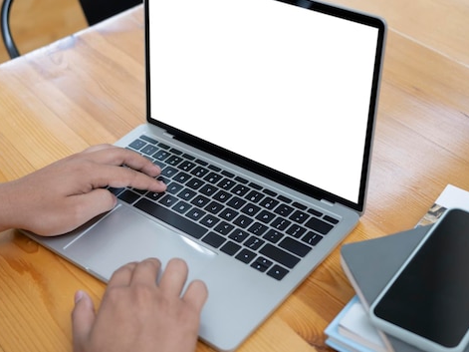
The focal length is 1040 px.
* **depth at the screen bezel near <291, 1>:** 1069 millimetres
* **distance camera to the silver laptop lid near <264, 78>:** 1121 millimetres
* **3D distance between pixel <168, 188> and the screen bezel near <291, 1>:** 259 millimetres
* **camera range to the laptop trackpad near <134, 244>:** 1110 millimetres
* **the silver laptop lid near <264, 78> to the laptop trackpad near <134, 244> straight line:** 227 millimetres
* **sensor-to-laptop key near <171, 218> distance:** 1131 millimetres
